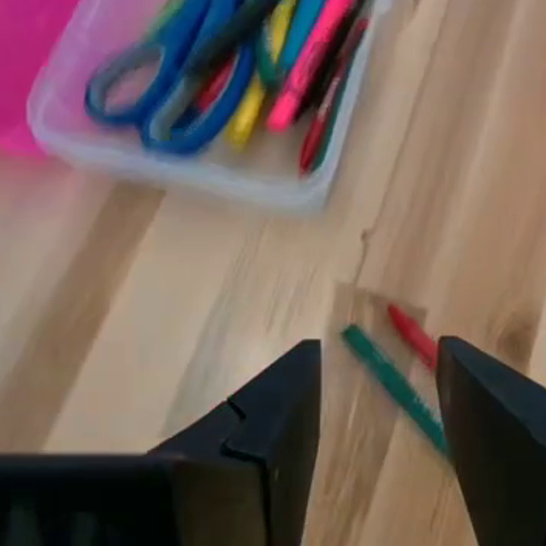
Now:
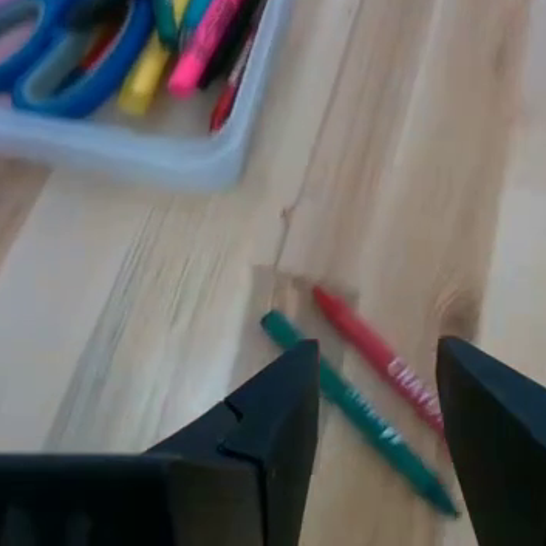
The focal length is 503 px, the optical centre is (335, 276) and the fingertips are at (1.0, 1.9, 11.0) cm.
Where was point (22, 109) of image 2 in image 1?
[147, 144]
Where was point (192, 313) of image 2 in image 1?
[283, 323]
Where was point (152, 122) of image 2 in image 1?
[250, 155]
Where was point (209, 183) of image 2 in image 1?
[299, 211]
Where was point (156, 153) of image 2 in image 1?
[254, 187]
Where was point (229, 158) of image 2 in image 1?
[315, 195]
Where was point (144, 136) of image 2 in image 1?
[246, 173]
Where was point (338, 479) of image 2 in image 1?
[405, 475]
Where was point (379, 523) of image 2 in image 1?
[436, 519]
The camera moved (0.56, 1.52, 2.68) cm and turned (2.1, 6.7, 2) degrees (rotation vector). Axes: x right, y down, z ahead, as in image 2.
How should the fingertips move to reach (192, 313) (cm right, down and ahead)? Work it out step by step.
In image 1: (283, 323)
Lens distortion: small
Corrected for the turn = (283, 323) rotated by (-2.1, -6.7, -2) degrees = (224, 346)
Shift in y = 346 - 313 = 33 px
Pixels from centre = 346 - 276 = 70 px
Depth = (focal length * move down - pixels from centre * move ahead) / shift = (503 * 1.52 - 70 * 2.68) / 33 = (764.56 - 187.6) / 33 = 576.96 / 33 = 17.5 cm
Right of the camera = (x - centre x) * depth / focal length = (192 - 335) * 17.5 / 503 = -5.0 cm
Down from the camera = (y - centre y) * depth / focal length = (313 - 276) * 17.5 / 503 = 1.3 cm
Offset = (right, down, depth) - fingertips = (-5.0, 1.3, 17.5) - (1.0, 1.9, 11.0) = (-6.0, -0.6, 6.5) cm
Between the fingers? no
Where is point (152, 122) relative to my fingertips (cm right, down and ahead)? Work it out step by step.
In image 1: (250, 155)
Lens distortion: small
Corrected for the turn = (250, 155) rotated by (-2.1, -6.7, -2) degrees = (185, 175)
Shift in y = 175 - 122 = 53 px
Pixels from centre = 175 - 276 = -101 px
Depth = (focal length * move down - pixels from centre * move ahead) / shift = (503 * 1.52 - (-101) * 2.68) / 53 = (764.56 - (-270.68)) / 53 = 1035.24 / 53 = 19.5 cm
Right of the camera = (x - centre x) * depth / focal length = (152 - 335) * 19.5 / 503 = -7.1 cm
Down from the camera = (y - centre y) * depth / focal length = (122 - 276) * 19.5 / 503 = -6.0 cm
Offset = (right, down, depth) - fingertips = (-7.1, -6.0, 19.5) - (1.0, 1.9, 11.0) = (-8.1, -7.9, 8.5) cm
Between the fingers? no
